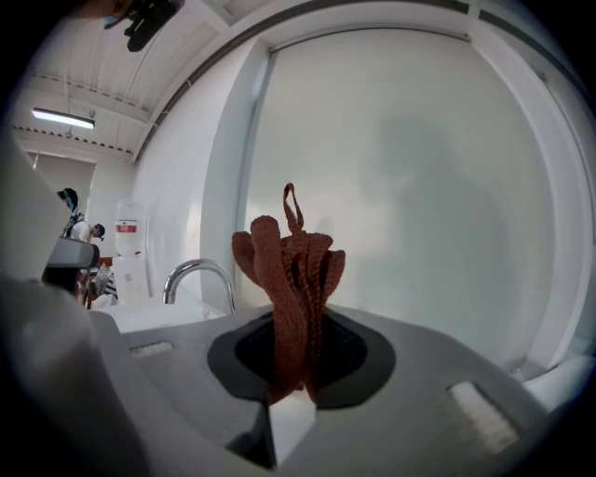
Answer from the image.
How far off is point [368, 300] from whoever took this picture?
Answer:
372 mm
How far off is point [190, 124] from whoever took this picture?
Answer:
622 mm
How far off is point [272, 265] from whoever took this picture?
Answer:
74 mm
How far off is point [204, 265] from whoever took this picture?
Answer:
237 mm
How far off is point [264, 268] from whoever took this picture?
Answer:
74 mm
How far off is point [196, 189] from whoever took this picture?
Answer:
485 mm
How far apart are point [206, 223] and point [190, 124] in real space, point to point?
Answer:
747 mm
